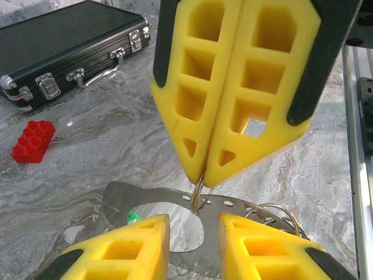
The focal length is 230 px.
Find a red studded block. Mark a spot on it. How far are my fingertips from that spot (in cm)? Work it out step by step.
Where the fingertips would meet: pixel (192, 226), depth ≈ 9.3 cm
Red studded block: pixel (32, 142), depth ≈ 31.2 cm
Forward = object depth - fingertip depth = 31.2 - 9.3 = 21.9 cm
Right of the fingertips ≈ -21.7 cm
Down from the fingertips ≈ -3.3 cm
Distance = √(forward² + right² + down²) = √(21.9² + (-21.7)² + (-3.3)²) = 31.0 cm
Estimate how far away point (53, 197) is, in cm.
28.0
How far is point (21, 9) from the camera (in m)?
0.540
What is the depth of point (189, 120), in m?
0.073
